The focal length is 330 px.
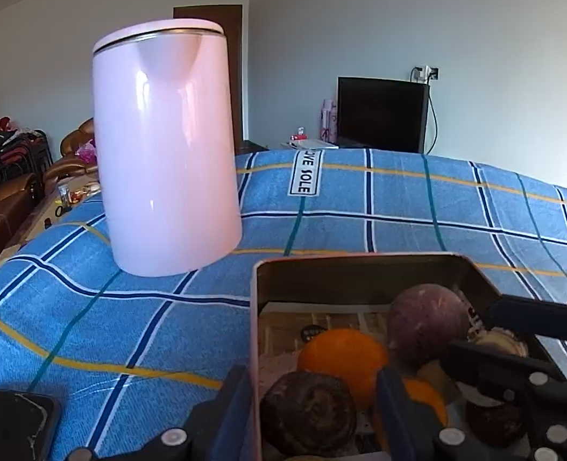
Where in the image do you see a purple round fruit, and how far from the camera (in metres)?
[427,324], 0.152 metres

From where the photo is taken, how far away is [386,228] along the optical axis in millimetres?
341

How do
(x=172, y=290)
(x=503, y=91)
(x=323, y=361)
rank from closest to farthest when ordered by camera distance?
1. (x=323, y=361)
2. (x=172, y=290)
3. (x=503, y=91)

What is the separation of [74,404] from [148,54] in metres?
0.237

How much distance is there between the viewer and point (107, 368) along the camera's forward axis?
0.570ft

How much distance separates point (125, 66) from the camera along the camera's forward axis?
20.6cm

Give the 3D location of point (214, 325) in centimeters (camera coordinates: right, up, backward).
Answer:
(-4.7, -6.3, -21.2)

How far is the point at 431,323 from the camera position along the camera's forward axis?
0.151 m

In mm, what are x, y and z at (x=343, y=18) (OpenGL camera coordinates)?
(396, 1632, -2082)

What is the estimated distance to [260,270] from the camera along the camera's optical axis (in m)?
0.200

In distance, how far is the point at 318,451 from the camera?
0.102 metres

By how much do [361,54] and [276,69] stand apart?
1.507m

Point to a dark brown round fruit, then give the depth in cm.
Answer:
(309, 413), 10.0 cm

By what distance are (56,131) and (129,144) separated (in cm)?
410.1

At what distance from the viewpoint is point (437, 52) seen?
4.749 feet

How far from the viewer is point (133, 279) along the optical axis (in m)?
0.271

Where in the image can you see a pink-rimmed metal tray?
[259,332]

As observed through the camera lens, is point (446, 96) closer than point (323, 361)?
No

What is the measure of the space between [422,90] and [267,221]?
4.713 feet

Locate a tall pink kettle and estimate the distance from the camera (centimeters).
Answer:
(166,149), 24.3 centimeters

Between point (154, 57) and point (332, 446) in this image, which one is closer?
point (332, 446)
